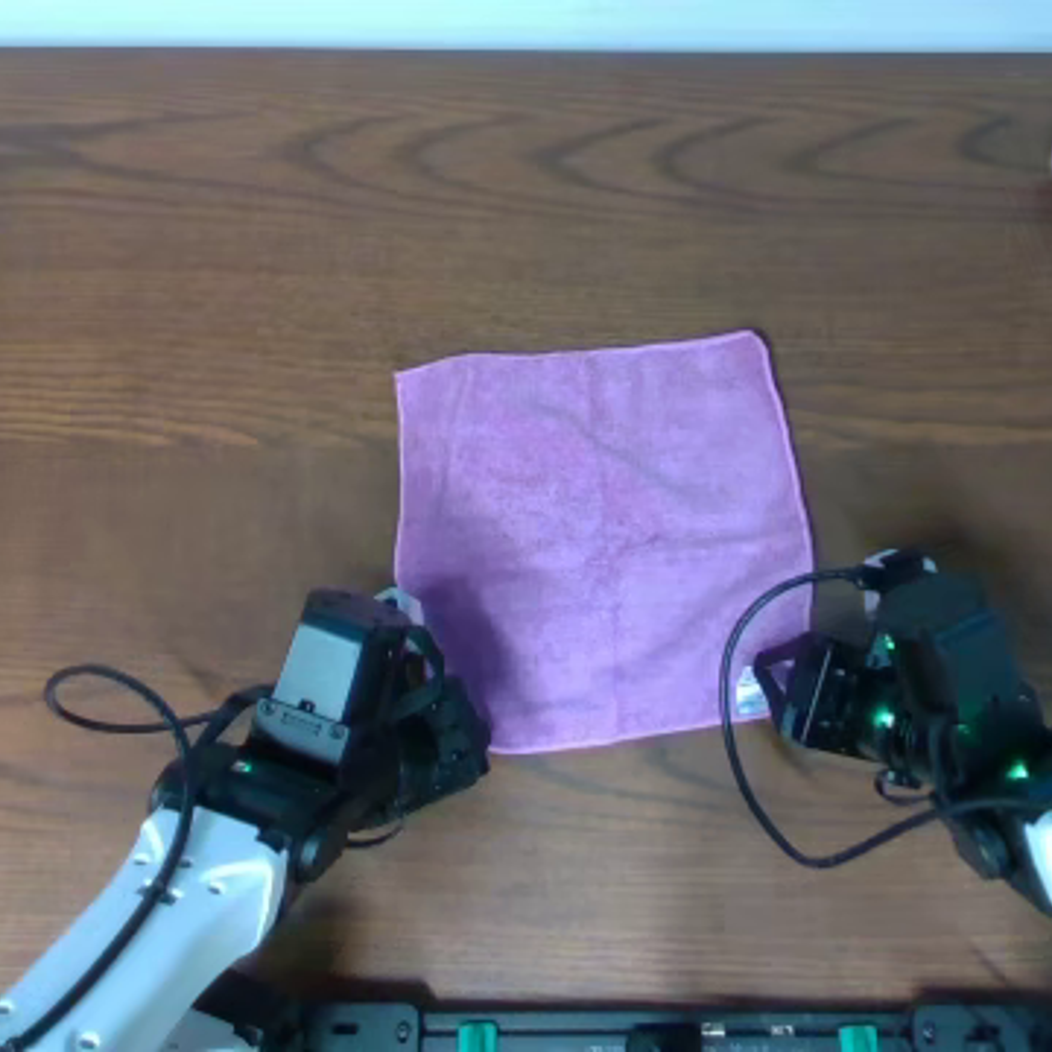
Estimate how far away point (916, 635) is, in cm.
69.4
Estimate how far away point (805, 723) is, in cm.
79.4
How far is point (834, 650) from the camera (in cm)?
79.1
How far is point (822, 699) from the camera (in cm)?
79.2
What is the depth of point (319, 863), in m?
0.640
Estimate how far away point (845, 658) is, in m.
0.796
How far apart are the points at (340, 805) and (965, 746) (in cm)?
31.8
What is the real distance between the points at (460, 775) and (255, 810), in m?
0.181
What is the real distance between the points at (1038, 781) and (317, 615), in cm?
36.6
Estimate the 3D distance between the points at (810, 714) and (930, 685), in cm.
10.5
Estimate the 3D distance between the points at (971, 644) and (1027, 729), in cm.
6.2
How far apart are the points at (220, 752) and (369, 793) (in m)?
0.105
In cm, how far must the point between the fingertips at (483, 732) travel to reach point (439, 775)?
10.3
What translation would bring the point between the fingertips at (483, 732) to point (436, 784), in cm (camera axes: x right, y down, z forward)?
-1.6, 1.5, -10.1
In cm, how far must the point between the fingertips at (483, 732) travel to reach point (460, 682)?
10.4
